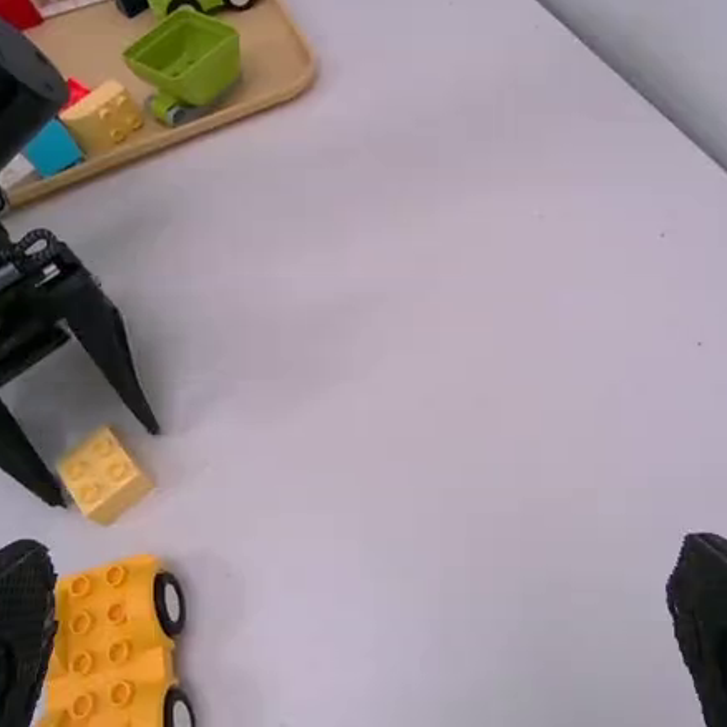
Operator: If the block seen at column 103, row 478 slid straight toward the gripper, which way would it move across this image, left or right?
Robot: right
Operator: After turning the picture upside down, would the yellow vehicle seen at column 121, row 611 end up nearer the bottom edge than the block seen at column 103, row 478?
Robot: no
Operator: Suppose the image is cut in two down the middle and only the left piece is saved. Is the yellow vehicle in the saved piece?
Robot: yes
